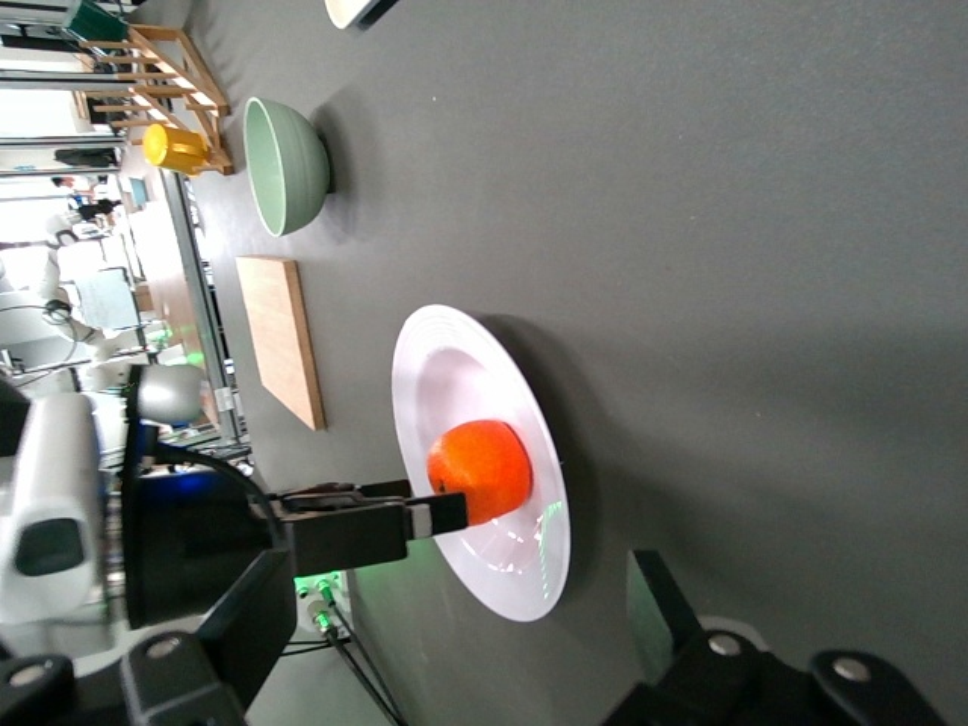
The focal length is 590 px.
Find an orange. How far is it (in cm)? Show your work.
Location: (481, 471)
Edge pixels: (461, 426), (499, 516)
Size in the image = √((499 − 461)² + (516 − 426)²) = 98 px
True size ≈ 6.1 cm
Distance = focal length × true size / size in the image = 590 × 6.1 / 98 = 36.7 cm
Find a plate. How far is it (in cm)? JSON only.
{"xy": [507, 581], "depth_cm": 39.7}
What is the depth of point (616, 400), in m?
0.312
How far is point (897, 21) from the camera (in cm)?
17.3
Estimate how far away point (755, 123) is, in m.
0.215
